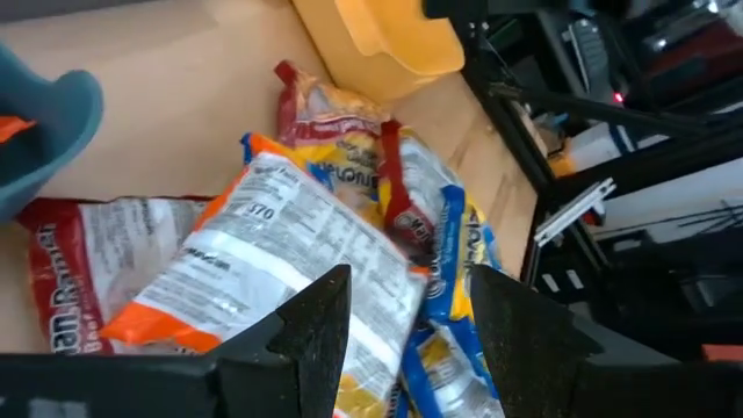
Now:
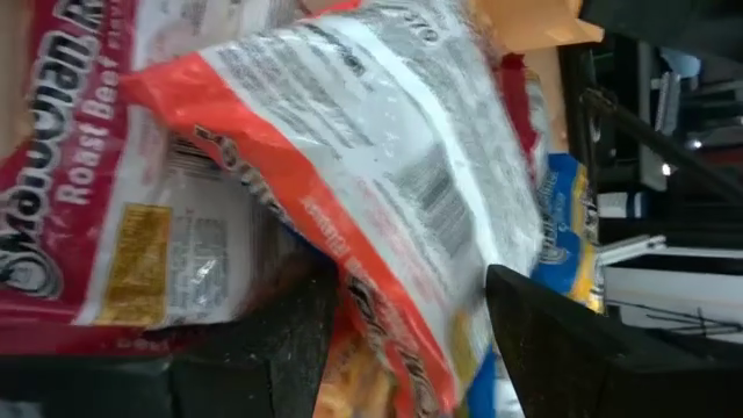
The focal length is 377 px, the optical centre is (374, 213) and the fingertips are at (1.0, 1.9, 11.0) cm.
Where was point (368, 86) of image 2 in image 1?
[235, 273]
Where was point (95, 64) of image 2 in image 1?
[82, 320]
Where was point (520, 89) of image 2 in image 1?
[395, 154]
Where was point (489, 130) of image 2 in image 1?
[333, 248]
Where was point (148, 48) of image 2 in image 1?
[107, 298]
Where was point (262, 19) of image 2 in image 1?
[172, 233]
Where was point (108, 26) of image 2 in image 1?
[81, 298]
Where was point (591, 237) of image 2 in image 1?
[472, 256]
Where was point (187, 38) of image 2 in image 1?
[128, 277]
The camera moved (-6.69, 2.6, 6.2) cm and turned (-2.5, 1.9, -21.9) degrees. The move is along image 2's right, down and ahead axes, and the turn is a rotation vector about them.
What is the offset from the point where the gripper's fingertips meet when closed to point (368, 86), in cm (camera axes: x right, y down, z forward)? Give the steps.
Match in image 1: (235, 273)
Lens distortion: small
With the camera's turn undone = (235, 273) rotated by (2.5, -1.9, 21.9) degrees = (212, 198)
Disparity in x = 212 − 368 = -156 px
Pixels from centre = 212 − 374 = -162 px
Depth = (focal length × move right − pixels from centre × move ahead) ÷ disparity = (377 × (-6.69) − (-162) × 6.2) ÷ (-156) = (-2522.13 − (-1004.4)) ÷ (-156) = -1517.73 ÷ (-156) = 9.7 cm
Right of the camera = (x − centre x) × depth ÷ focal length = (368 − 374) × 9.7 ÷ 377 = -0.2 cm
Down from the camera = (y − centre y) × depth ÷ focal length = (86 − 213) × 9.7 ÷ 377 = -3.3 cm
Offset = (right, down, depth) − fingertips = (-0.2, -3.3, 9.7) − (1.0, 1.9, 11.0) = (-1.2, -5.2, -1.3) cm
Between the fingers? no
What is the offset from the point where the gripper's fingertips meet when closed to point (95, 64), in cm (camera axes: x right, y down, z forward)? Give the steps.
Match in image 1: (82, 320)
Lens distortion: small
With the camera's turn undone = (82, 320) rotated by (2.5, -1.9, 21.9) degrees = (47, 184)
Disparity in y = 184 − 64 = 120 px
Pixels from centre = 184 − 213 = -29 px
Depth = (focal length × move down − pixels from centre × move ahead) ÷ disparity = (377 × 2.6 − (-29) × 6.2) ÷ 120 = (980.2 − (-179.8)) ÷ 120 = 1160 ÷ 120 = 9.7 cm
Right of the camera ≈ -7.3 cm
Down from the camera ≈ -3.9 cm
Offset = (right, down, depth) − fingertips = (-7.3, -3.9, 9.7) − (1.0, 1.9, 11.0) = (-8.3, -5.8, -1.3) cm
Between the fingers? no
